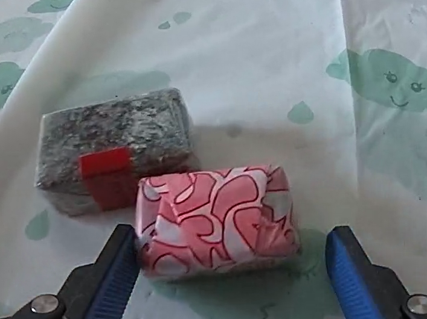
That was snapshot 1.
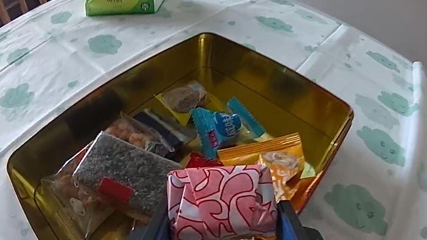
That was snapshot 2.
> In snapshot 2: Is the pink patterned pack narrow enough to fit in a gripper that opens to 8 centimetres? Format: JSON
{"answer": true}
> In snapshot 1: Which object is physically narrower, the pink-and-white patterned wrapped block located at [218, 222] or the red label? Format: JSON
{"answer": "red label"}
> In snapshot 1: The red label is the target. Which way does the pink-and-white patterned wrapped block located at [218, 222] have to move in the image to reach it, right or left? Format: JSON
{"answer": "left"}
